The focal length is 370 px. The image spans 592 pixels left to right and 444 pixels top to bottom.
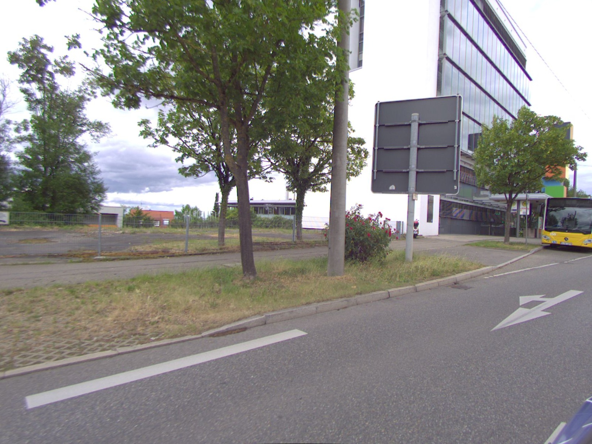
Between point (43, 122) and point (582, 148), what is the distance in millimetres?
37823

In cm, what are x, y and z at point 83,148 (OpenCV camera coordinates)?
(-1833, -608, 3208)

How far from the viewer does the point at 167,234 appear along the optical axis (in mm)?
21038

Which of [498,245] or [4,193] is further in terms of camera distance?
[4,193]

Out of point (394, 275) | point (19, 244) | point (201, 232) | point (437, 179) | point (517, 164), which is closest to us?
point (394, 275)

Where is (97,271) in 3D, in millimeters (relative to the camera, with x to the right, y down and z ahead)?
(-4472, 1084, 8403)

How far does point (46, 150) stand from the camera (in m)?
29.8

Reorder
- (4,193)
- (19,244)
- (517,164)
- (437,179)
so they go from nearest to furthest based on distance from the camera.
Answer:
1. (437,179)
2. (19,244)
3. (517,164)
4. (4,193)

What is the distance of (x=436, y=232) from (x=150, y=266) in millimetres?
23981

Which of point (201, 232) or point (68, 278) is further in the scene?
point (201, 232)

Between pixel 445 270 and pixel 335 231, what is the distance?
11.7 feet

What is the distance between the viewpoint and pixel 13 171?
30194 mm

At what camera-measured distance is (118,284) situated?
7.10m

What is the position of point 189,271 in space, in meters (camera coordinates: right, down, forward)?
(-2.35, 1.05, 8.23)

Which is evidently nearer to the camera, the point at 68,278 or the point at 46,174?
the point at 68,278

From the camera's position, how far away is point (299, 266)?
9.04 meters

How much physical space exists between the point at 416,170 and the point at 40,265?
1062cm

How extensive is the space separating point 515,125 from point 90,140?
33.0 metres

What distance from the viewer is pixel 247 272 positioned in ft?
25.0

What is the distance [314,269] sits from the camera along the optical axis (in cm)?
850

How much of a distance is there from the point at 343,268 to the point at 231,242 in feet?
26.7

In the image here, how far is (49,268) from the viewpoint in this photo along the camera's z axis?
28.4 feet

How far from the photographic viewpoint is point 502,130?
20.1 metres
